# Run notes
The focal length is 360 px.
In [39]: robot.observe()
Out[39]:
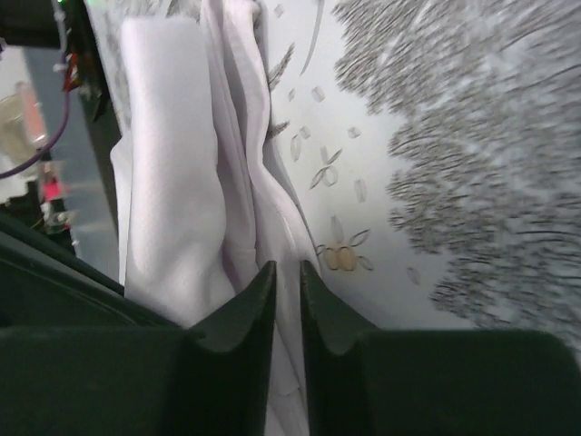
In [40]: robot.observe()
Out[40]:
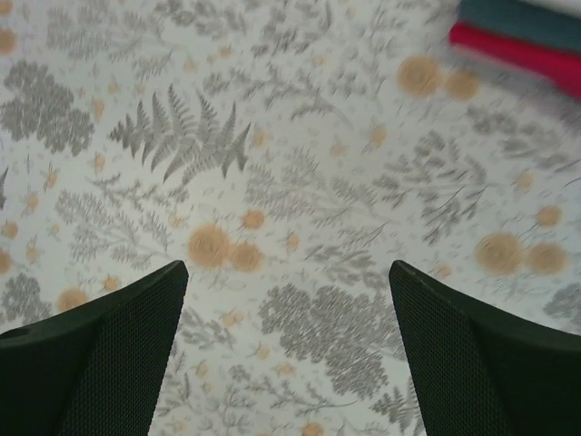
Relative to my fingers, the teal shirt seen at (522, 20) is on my right.
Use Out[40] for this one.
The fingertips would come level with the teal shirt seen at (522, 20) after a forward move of 188 mm.
